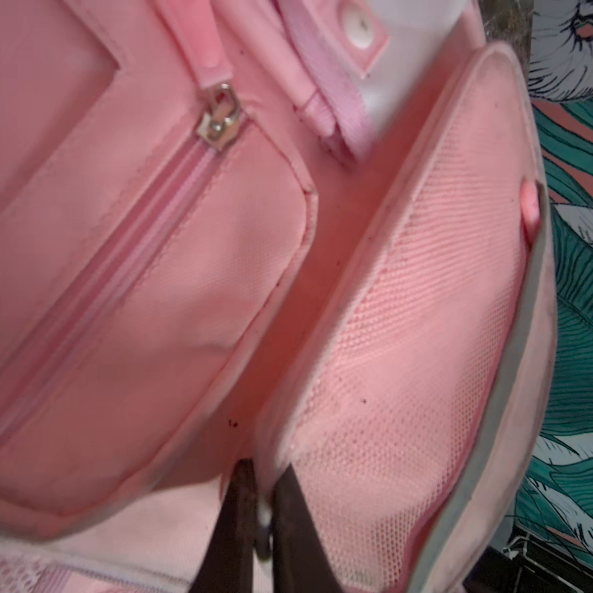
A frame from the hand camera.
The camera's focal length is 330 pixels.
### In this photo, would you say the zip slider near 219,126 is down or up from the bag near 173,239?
up

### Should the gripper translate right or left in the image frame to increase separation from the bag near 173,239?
right

